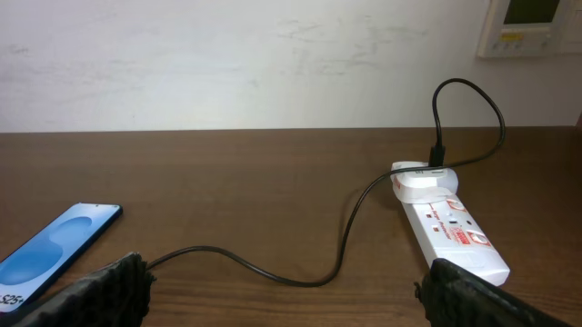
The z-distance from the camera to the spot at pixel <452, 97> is 0.59 metres.
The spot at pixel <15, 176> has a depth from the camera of 0.49 metres.
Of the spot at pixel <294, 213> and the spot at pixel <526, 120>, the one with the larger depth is the spot at pixel <526, 120>.
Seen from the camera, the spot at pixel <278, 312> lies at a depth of 0.26 metres.
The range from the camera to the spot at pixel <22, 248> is 0.33 metres.
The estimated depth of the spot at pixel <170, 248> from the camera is 0.34 metres.
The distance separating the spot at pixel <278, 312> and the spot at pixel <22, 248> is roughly 0.30 metres.
